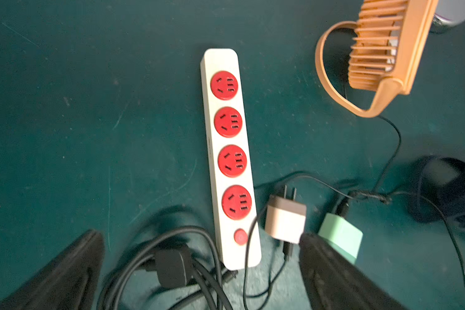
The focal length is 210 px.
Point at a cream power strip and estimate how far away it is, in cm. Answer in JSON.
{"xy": [232, 191], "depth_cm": 23.9}
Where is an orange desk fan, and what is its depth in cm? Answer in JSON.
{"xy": [391, 27], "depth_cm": 22.6}
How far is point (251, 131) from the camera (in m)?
0.288
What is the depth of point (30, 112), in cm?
24.7
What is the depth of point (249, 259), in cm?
23.1
